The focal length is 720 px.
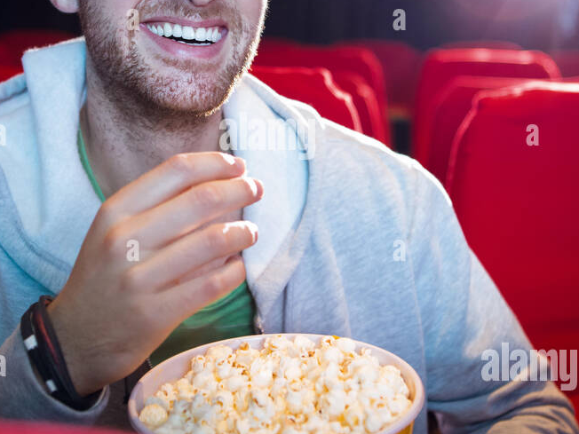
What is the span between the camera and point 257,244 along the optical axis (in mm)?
985

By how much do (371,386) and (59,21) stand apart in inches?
292

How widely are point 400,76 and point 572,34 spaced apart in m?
4.18

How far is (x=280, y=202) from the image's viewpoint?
3.33ft

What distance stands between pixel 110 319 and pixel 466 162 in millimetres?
770

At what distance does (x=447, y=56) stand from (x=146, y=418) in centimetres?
312

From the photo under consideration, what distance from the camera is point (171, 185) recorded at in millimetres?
594

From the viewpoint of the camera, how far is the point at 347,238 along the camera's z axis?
108cm

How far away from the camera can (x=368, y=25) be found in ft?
31.1

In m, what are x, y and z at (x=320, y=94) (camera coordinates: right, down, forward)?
(0.06, -0.25, 1.44)

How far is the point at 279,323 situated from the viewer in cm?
104

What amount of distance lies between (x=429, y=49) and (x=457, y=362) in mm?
9208

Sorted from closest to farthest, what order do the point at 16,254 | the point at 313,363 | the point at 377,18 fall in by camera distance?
the point at 313,363
the point at 16,254
the point at 377,18

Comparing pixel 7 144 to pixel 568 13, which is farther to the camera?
pixel 568 13

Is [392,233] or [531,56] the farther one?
[531,56]

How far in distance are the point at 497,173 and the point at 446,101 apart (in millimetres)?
919

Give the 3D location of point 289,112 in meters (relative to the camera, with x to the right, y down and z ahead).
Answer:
(0.00, -0.16, 1.10)

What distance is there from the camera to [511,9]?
964 centimetres

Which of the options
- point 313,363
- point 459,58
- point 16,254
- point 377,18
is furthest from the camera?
point 377,18

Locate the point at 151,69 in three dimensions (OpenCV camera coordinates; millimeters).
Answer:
(-178, -190, 915)

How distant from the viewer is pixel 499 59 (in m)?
3.31

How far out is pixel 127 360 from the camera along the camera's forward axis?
63 centimetres

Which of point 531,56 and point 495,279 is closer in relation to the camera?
point 495,279
